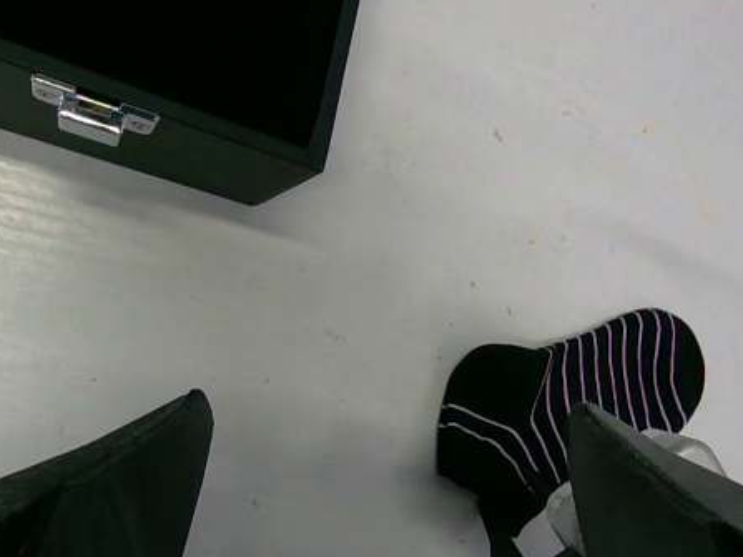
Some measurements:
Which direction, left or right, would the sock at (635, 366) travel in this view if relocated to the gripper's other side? Left.
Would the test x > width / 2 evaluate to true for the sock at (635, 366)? Yes.
